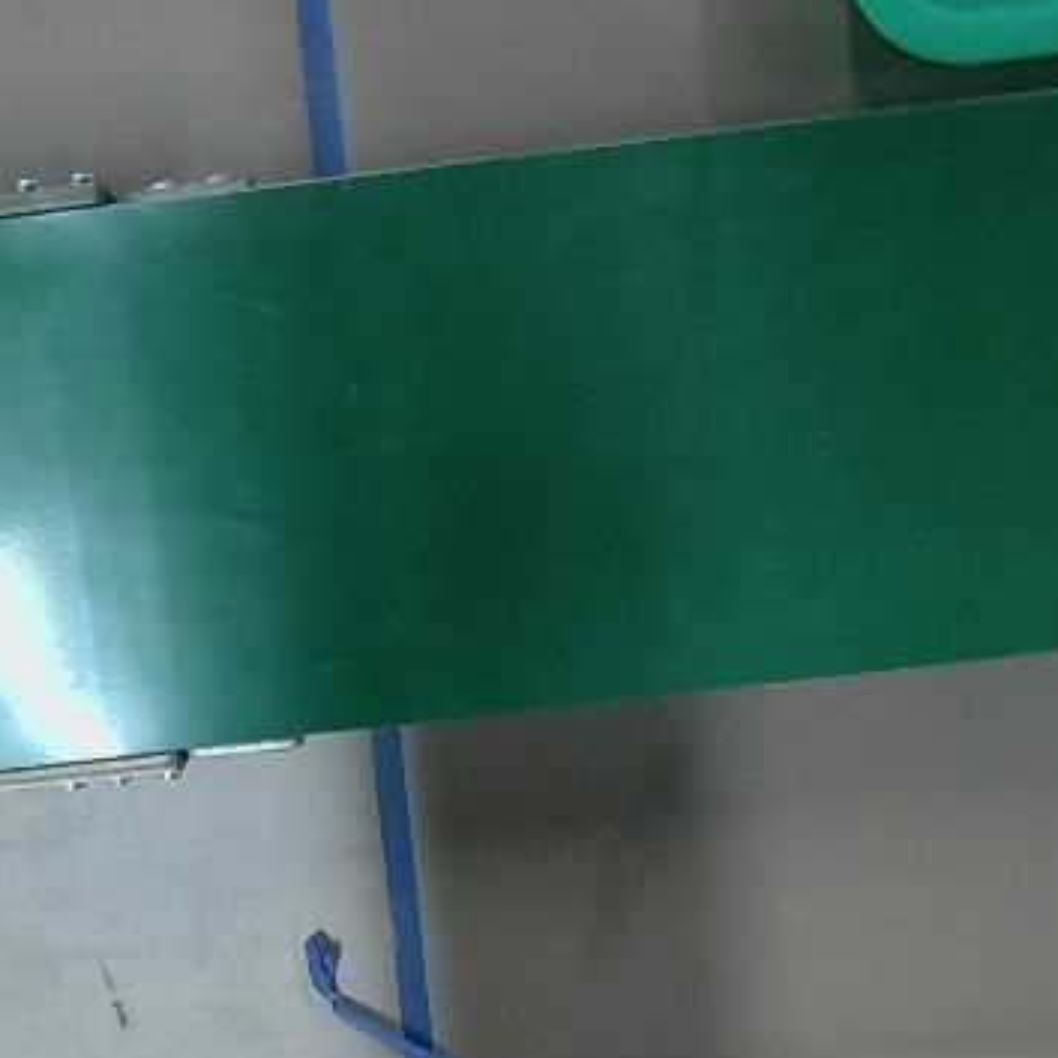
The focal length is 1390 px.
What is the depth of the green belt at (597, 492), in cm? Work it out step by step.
Physical size ≈ 14.6 cm
Opposite edges: (557, 154), (621, 695)
Size in the image = √((621 - 557)² + (695 - 154)²) = 545 px
Depth = focal length · physical size / size in the image = 1390 · 14.6 / 545 = 37.2 cm
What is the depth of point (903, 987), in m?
0.48
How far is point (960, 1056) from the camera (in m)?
0.48
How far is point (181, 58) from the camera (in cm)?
43.0
